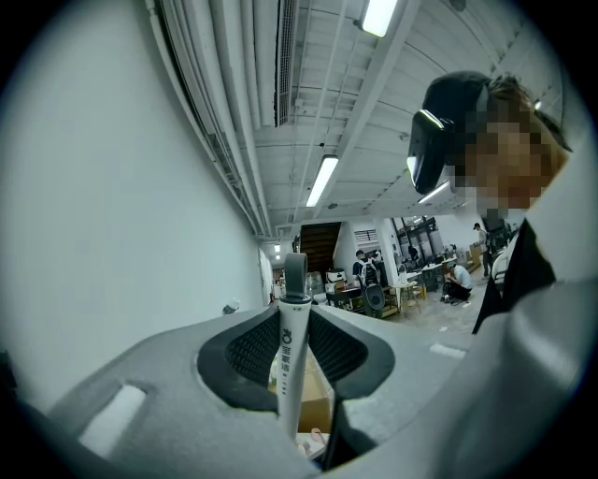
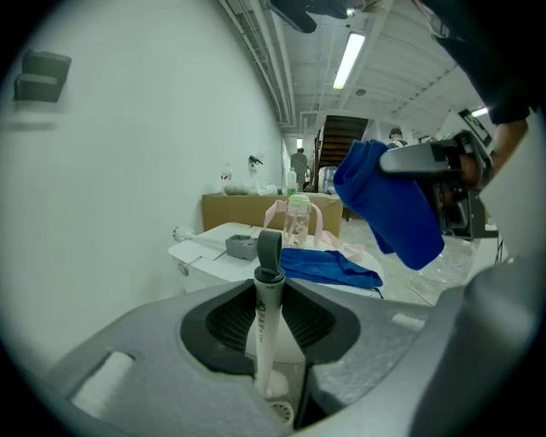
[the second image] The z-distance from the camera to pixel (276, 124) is ten feet.
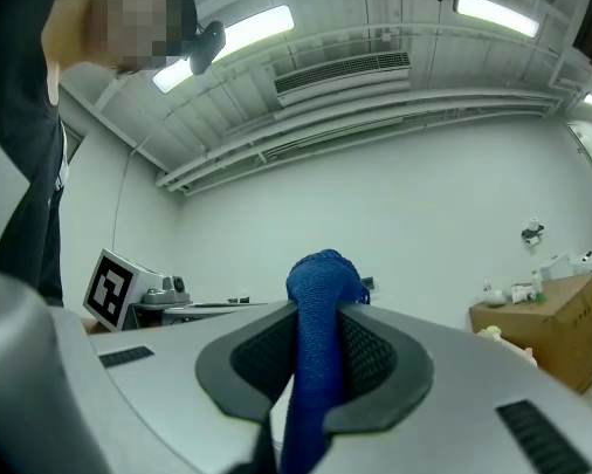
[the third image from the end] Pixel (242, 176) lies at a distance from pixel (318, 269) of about twelve feet.
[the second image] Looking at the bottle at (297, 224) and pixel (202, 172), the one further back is pixel (202, 172).
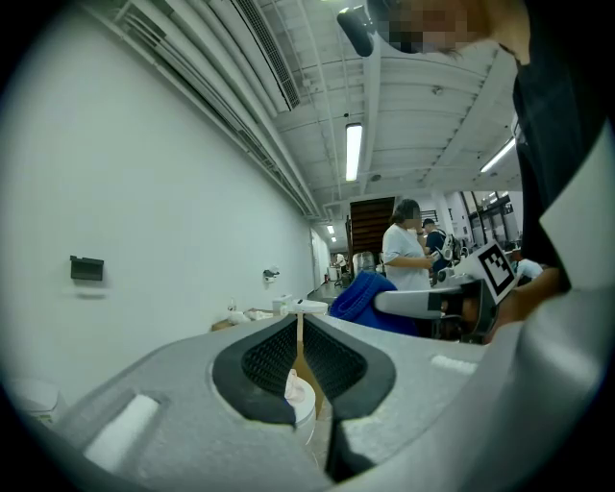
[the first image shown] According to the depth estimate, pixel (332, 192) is ten feet from the camera.
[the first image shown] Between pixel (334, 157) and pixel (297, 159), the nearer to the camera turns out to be pixel (334, 157).
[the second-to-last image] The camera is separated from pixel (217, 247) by seven feet.
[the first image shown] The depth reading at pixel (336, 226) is fourteen feet.
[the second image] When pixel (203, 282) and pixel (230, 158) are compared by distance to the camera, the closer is pixel (203, 282).
